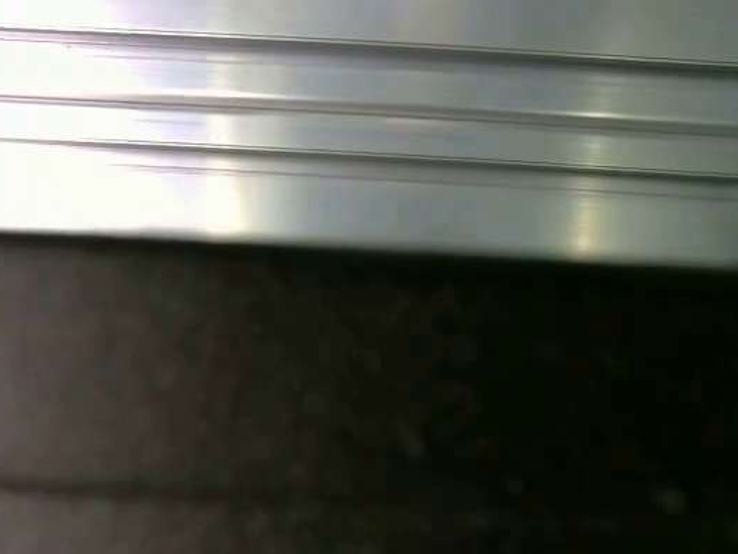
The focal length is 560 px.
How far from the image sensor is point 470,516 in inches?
6.27

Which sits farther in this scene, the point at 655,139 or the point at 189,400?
the point at 655,139

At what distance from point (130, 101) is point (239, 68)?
0.041 meters

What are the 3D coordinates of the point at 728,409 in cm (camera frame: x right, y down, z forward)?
(10.8, 4.0, 16.5)

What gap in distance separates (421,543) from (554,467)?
1.76 inches

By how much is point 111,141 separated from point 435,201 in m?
0.117

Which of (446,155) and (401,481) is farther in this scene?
(446,155)

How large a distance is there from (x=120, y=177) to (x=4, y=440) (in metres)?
0.094

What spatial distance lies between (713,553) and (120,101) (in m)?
0.241

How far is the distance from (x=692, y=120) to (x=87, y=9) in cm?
21.7

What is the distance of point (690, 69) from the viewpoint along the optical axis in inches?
7.77

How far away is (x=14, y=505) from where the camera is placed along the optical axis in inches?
6.36

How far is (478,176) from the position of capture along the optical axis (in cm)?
19.7

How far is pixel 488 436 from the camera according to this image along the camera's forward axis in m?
0.161

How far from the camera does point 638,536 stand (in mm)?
161

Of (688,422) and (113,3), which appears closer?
(688,422)

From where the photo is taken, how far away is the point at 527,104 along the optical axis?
197mm

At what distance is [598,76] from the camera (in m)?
0.197

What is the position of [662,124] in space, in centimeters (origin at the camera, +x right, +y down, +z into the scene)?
(10.3, -5.3, 19.7)

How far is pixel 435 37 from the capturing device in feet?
0.648

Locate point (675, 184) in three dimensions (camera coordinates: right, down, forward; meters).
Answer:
(0.107, -0.032, 0.196)
